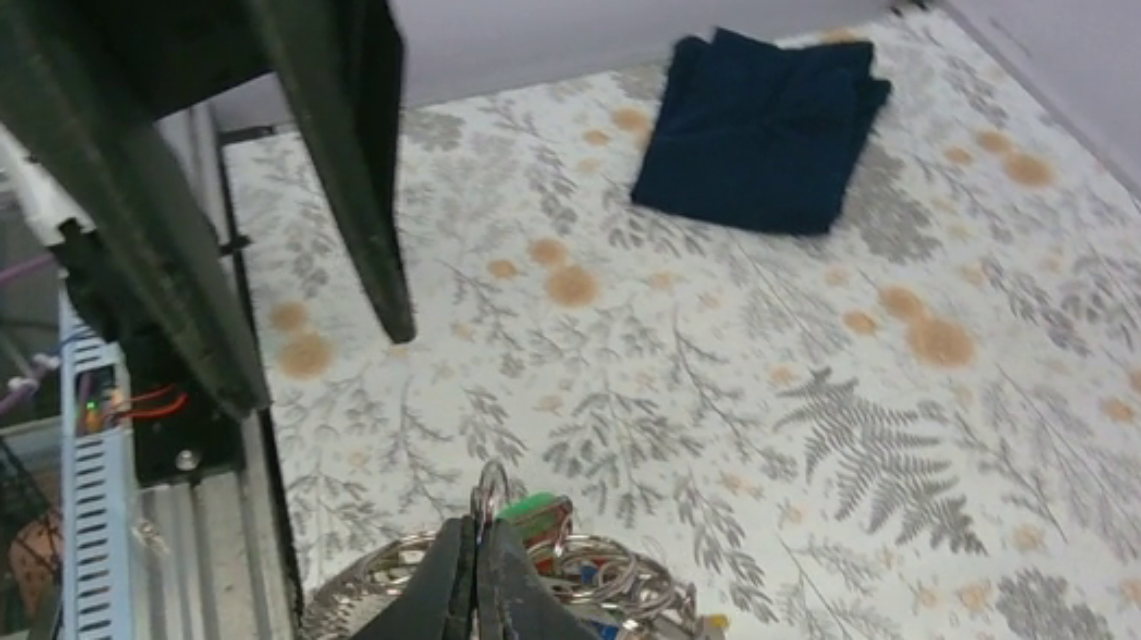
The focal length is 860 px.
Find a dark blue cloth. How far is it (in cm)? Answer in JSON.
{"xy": [761, 136], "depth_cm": 67.5}
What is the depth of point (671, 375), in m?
0.591
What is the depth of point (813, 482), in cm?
54.3
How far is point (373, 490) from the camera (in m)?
0.547
